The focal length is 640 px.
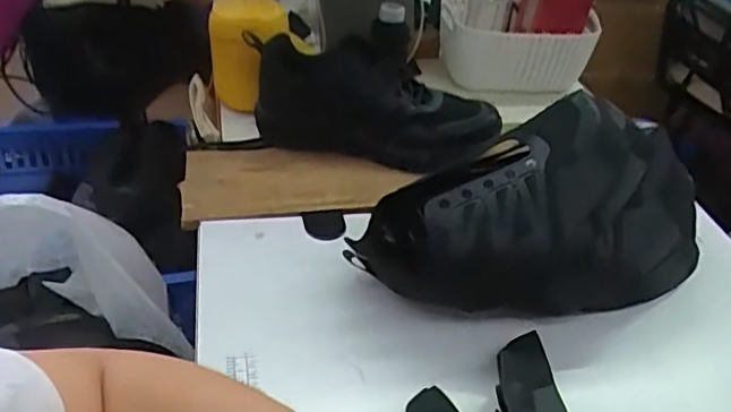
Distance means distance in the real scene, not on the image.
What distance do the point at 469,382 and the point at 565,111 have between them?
23.6 centimetres

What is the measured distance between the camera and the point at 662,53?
157.8 cm

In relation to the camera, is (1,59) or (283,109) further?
(1,59)

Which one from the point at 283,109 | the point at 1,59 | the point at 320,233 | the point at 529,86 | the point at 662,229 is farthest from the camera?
the point at 1,59

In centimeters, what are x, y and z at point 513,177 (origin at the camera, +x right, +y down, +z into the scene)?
(11.3, -2.2, 48.8)

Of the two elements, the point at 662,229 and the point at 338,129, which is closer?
the point at 662,229

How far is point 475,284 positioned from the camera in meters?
0.494

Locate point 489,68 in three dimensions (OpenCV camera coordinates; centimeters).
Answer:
(16.6, -18.5, 85.7)

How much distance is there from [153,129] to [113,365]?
2.287ft

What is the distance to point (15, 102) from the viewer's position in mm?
1168

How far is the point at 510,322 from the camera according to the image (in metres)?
0.499

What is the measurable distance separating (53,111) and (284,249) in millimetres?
787

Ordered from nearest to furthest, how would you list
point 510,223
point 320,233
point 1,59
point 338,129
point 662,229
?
point 510,223 → point 662,229 → point 320,233 → point 338,129 → point 1,59

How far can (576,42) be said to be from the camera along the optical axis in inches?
33.30

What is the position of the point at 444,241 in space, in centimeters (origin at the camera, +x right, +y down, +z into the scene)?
(5.9, 2.7, 47.9)

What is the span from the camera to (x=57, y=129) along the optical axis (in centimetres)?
106.5

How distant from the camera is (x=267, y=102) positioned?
65.6cm

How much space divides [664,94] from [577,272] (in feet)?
4.563

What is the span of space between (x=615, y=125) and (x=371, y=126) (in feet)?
0.808

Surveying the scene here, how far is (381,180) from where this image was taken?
64.2 centimetres

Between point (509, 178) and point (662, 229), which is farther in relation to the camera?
point (662, 229)

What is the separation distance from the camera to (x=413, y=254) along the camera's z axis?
48.5cm

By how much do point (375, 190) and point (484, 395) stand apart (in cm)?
24.6
